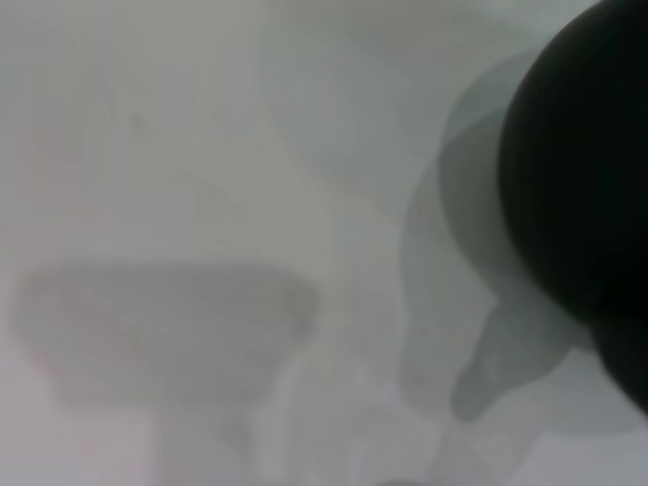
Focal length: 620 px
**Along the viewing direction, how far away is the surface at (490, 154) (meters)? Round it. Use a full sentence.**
The distance from the camera to the surface at (490, 154) is 0.26 meters.

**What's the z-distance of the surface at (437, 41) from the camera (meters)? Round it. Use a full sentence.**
In this image, the depth of the surface at (437, 41) is roughly 0.28 meters.

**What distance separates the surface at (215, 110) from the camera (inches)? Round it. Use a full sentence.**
Relative to the camera, the surface at (215, 110) sits at a depth of 10 inches.

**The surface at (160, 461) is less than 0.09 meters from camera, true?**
No

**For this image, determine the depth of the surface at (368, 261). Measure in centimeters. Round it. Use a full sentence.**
Along the camera's viewing axis, the surface at (368, 261) is 24 centimeters out.

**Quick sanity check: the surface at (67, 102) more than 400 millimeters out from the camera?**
No

